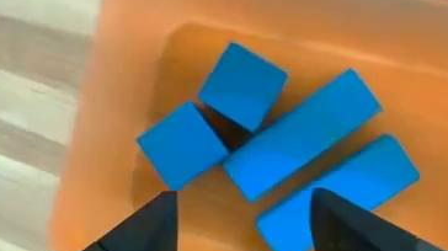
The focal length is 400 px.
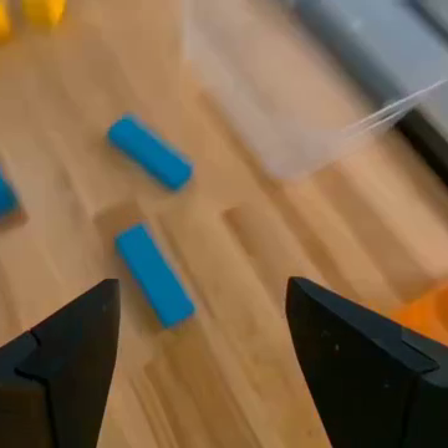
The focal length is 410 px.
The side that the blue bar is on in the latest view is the left.
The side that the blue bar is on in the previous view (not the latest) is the right.
